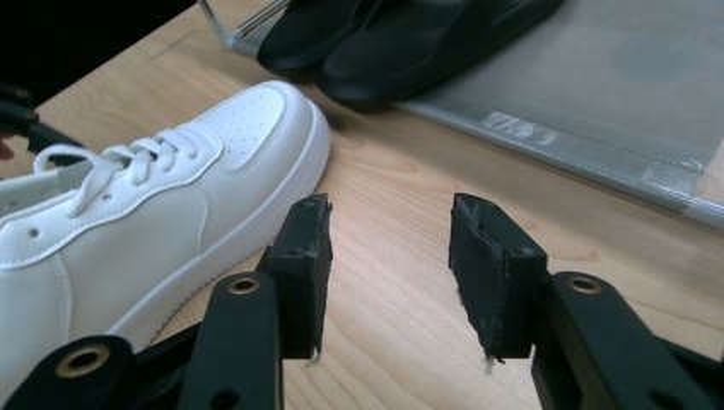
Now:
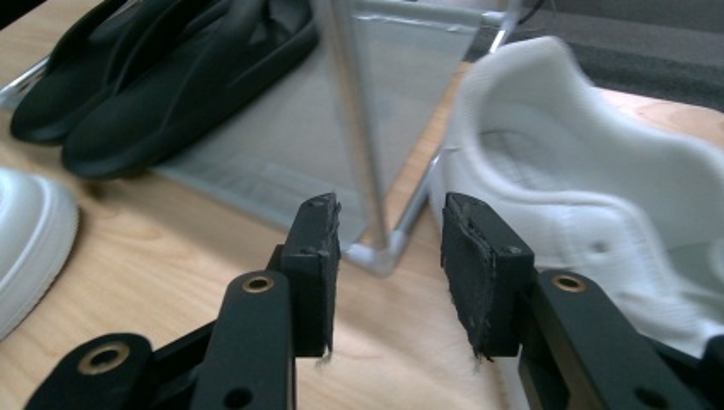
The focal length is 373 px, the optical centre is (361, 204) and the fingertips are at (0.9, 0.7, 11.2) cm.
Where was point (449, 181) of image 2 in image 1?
out of view
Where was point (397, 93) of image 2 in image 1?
[699, 41]
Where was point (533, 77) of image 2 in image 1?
out of view
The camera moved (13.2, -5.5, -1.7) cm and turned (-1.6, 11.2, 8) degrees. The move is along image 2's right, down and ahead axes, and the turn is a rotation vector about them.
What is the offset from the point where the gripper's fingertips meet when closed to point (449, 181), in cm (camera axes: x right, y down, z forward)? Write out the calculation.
In image 1: out of view, so can't triangulate
Depth by eye: about 18.0 cm
Right of the camera = (x - centre x) * depth / focal length = (449 - 361) * 18.0 / 373 = 4.2 cm
Down from the camera = (y - centre y) * depth / focal length = (181 - 204) * 18.0 / 373 = -1.1 cm
From the fingertips = (right, down, depth) - fingertips = (4.2, -1.1, 18.0) - (0.9, 0.7, 11.2) = (3.3, -1.8, 6.8) cm
Is that point where the fingertips would close? no
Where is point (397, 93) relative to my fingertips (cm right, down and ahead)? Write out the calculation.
In image 1: (699, 41)
Lens distortion: small
Without the rotation = (699, 41) rotated by (1.6, -11.2, -8) degrees = (566, 15)
Disparity in x = 566 - 397 = 169 px
Pixels from centre = 566 - 361 = 205 px
Depth = (focal length * move right - pixels from centre * move ahead) / disparity = (373 * 13.2 - 205 * (-1.7)) / 169 = (4923.6 - (-348.5)) / 169 = 5272.1 / 169 = 31.2 cm
Right of the camera = (x - centre x) * depth / focal length = (397 - 361) * 31.2 / 373 = 3.0 cm
Down from the camera = (y - centre y) * depth / focal length = (93 - 204) * 31.2 / 373 = -9.3 cm
From the fingertips = (right, down, depth) - fingertips = (3.0, -9.3, 31.2) - (0.9, 0.7, 11.2) = (2.1, -10.0, 20.0) cm
Is that point where the fingertips would close? no
